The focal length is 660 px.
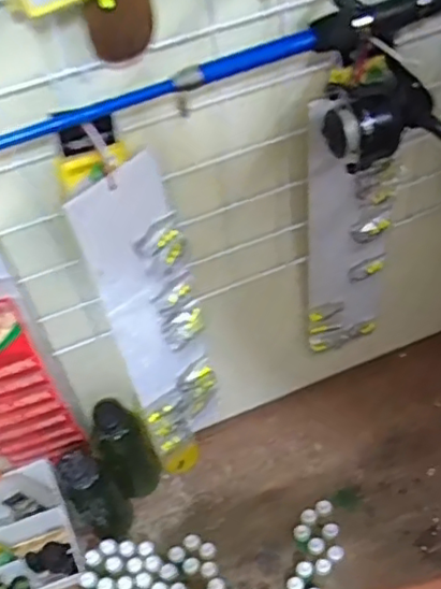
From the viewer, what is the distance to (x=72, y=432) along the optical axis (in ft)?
2.67

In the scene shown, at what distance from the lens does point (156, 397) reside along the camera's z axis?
2.512ft

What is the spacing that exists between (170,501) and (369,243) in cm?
44.4

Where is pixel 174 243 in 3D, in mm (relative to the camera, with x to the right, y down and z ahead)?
(-43, -46, 655)

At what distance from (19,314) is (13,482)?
0.986 feet

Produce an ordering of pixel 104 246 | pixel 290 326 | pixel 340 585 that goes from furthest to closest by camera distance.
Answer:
pixel 290 326
pixel 340 585
pixel 104 246

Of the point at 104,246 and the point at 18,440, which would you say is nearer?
the point at 104,246

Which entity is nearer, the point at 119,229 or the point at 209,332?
the point at 119,229

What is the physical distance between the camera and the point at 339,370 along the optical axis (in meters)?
0.96

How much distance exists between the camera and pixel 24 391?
708 mm

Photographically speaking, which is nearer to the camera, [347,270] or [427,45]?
[427,45]

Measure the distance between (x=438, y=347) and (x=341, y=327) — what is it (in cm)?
19.7

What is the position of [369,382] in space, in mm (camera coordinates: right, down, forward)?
(220, 128, 960)

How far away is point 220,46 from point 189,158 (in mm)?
92

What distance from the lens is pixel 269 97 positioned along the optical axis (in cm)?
61.1

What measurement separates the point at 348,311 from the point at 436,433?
9.15 inches

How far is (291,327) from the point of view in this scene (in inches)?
35.79

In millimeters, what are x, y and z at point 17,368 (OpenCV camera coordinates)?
(-203, 76, 678)

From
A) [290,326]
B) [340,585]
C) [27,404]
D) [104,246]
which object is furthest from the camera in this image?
[290,326]

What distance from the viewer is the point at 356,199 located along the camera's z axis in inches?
27.90

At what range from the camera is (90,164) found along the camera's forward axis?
1.842ft

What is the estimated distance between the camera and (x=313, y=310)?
85.0 centimetres

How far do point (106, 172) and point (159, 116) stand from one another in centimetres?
6.1
